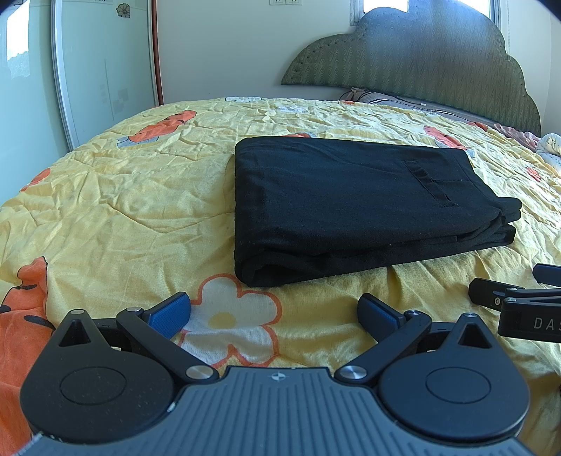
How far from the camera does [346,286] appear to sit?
0.160m

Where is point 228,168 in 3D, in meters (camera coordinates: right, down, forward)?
(-0.056, -0.076, 0.288)

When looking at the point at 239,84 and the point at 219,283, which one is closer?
the point at 219,283

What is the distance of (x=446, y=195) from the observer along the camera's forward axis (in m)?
0.213

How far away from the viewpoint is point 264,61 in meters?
1.226

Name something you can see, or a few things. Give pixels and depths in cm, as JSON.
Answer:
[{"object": "green scalloped headboard", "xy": [414, 67], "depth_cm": 114.0}, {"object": "mirrored wardrobe door", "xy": [102, 67], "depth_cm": 75.5}, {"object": "yellow bedspread", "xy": [123, 218], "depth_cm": 21.3}]

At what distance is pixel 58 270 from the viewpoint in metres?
0.154

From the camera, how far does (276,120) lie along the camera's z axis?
472mm

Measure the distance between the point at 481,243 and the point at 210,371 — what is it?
23.3cm

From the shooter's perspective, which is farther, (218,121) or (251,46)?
(251,46)

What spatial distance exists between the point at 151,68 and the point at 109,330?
1639mm

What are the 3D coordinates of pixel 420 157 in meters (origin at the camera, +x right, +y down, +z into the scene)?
(0.167, -0.092, 0.265)

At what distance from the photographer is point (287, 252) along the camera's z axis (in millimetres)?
147

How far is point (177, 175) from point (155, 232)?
102 mm

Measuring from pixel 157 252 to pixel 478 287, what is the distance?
0.768 ft

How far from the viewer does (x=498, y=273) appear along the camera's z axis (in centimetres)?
16.2

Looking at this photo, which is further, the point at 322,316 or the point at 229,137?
the point at 229,137

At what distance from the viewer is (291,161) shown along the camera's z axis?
251mm
